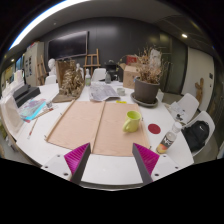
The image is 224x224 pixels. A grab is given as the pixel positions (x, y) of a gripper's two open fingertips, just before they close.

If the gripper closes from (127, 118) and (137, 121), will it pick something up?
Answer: No

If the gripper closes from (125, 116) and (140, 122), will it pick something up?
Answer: Yes

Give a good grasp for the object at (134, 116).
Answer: [[124, 119], [140, 123]]

